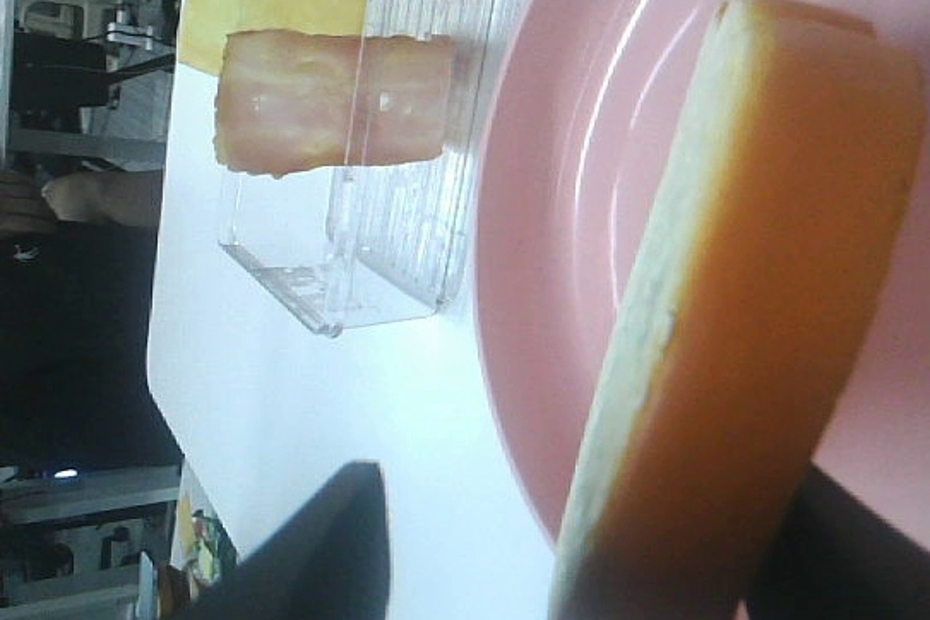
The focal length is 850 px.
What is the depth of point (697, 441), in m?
0.092
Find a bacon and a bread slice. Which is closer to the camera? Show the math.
Bacon: at (292, 115), depth ≈ 27.2 cm
Bread slice: at (763, 261), depth ≈ 8.8 cm
Depths: 8.8 < 27.2
Answer: bread slice
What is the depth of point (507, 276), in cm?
25.2
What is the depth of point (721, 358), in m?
0.090
